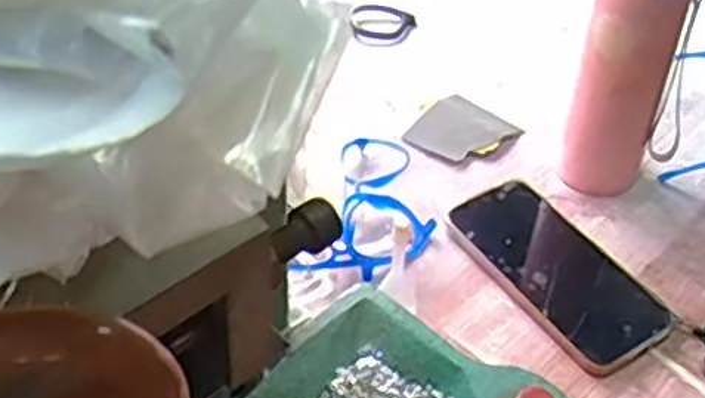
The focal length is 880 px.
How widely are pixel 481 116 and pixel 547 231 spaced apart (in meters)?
0.142

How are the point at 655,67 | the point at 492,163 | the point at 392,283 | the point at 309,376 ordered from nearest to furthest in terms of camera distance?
the point at 309,376 → the point at 392,283 → the point at 655,67 → the point at 492,163

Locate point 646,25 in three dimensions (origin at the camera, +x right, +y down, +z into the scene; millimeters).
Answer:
(193, -113, 566)

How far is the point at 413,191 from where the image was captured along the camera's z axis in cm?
65.0

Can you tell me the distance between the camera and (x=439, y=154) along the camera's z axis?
0.699 m

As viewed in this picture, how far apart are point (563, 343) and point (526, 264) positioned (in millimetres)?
65

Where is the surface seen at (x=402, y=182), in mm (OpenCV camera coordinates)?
(37, -12, 651)

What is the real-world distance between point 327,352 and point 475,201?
0.697 ft

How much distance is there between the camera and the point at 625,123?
0.626m

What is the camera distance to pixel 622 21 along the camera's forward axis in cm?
56.6

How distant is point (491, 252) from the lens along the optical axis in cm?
60.6

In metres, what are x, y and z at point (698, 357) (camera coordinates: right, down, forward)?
(0.221, 0.101, 0.556)

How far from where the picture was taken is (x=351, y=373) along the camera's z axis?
466mm

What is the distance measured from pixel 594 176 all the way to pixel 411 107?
16.1 centimetres

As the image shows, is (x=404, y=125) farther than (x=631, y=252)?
Yes

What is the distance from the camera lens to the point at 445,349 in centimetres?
46.7

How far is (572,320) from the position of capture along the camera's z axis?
1.894 feet

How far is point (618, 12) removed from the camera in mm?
561

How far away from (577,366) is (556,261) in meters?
0.084

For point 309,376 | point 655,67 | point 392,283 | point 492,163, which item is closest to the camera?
point 309,376

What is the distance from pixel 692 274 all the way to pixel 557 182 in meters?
0.122

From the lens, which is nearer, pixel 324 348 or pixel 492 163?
pixel 324 348

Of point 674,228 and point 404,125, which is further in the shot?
point 404,125
